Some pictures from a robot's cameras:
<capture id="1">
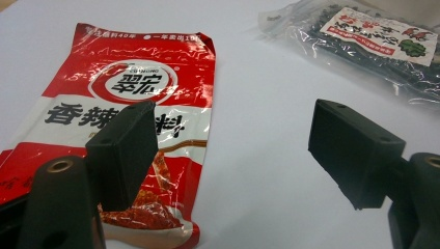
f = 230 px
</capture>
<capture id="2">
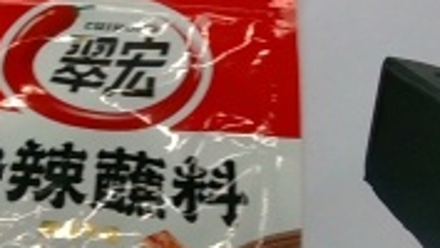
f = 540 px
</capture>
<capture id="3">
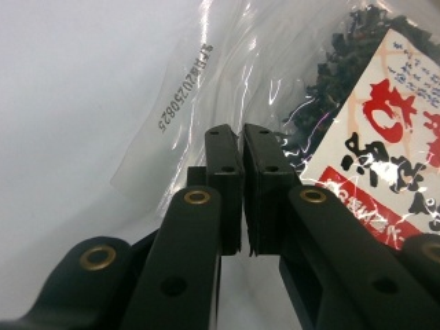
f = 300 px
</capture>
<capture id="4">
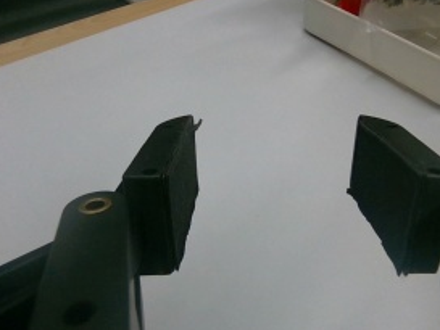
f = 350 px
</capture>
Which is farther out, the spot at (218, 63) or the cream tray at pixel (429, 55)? spot at (218, 63)
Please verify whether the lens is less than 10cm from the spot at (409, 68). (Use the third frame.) Nope.
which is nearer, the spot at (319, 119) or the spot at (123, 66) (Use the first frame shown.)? spot at (319, 119)
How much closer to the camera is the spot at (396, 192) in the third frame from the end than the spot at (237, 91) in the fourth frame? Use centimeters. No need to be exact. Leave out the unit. 25
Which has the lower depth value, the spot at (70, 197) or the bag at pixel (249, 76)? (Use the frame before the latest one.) spot at (70, 197)
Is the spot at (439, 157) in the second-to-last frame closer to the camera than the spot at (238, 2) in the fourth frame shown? Yep.
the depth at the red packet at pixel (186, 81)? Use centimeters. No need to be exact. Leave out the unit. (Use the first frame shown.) 22
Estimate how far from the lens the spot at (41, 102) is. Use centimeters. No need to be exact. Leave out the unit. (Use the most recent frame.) 33
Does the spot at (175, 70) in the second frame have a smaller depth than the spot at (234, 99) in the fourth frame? Yep.
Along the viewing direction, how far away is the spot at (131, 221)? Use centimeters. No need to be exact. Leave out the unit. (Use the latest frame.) 8
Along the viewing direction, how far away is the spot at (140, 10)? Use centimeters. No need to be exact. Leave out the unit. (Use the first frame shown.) 33
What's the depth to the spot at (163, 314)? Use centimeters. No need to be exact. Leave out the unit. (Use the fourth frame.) 21
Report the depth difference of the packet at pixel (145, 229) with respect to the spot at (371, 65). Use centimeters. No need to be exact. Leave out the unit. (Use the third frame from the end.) -6
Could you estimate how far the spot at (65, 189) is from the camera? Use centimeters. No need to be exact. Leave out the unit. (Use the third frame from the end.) 18
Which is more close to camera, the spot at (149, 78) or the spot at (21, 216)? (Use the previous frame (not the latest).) spot at (21, 216)
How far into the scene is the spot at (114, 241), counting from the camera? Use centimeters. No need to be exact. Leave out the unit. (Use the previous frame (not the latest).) 6
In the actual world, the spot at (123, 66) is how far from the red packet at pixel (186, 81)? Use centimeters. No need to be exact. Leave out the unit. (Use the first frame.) 7
